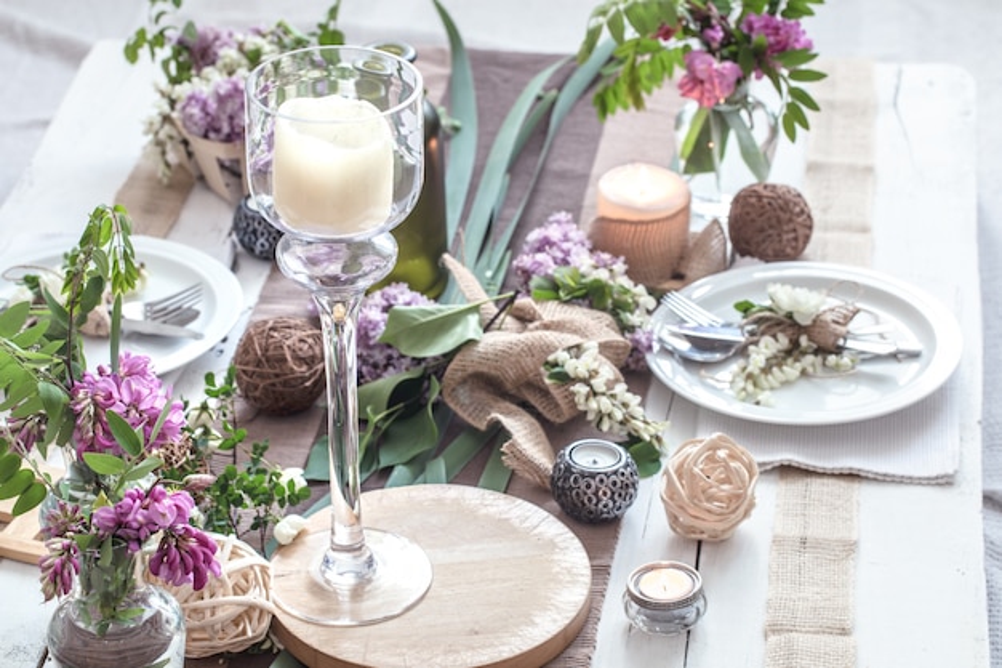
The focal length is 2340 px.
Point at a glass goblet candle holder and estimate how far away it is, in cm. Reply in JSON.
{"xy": [338, 253], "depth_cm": 156.2}
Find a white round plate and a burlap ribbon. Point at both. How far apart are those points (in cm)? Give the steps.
White round plate: pixel (823, 391), depth ≈ 190.6 cm
Burlap ribbon: pixel (521, 372), depth ≈ 187.5 cm
Difference in the image plane ≈ 24.7 cm
Depth difference = 190.6 - 187.5 = 3.1 cm
Distance = √(difference in the image plane² + depth difference²) = √(24.7² + 3.1²) = 24.9 cm
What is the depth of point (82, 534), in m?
1.50
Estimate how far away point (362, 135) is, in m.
1.52
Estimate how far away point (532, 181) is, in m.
2.22
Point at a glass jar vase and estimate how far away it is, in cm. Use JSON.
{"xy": [724, 149], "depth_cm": 212.6}
